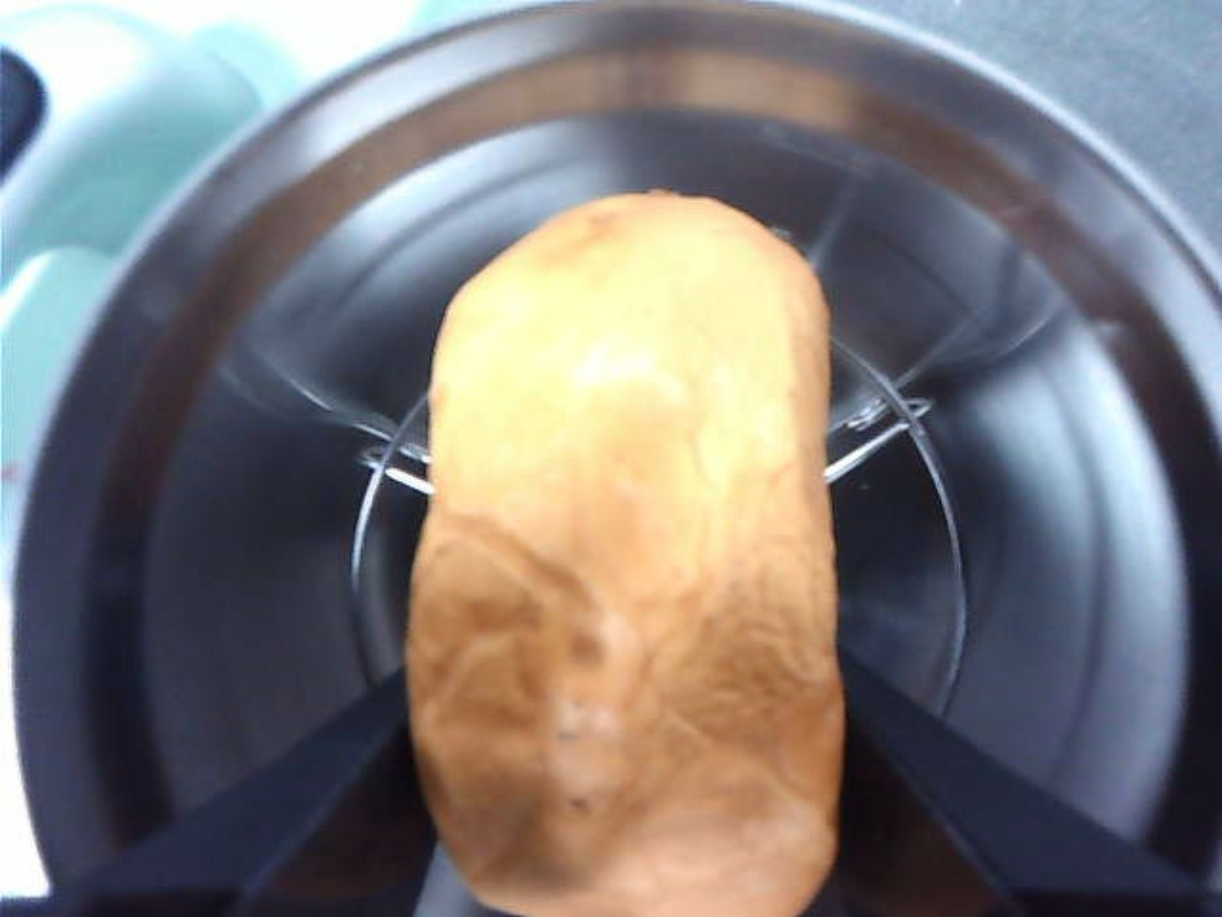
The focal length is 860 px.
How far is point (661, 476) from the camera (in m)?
0.080
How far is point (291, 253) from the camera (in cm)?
13.5
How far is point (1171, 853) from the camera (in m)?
0.108
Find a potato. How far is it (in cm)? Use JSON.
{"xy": [631, 553], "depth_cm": 7.9}
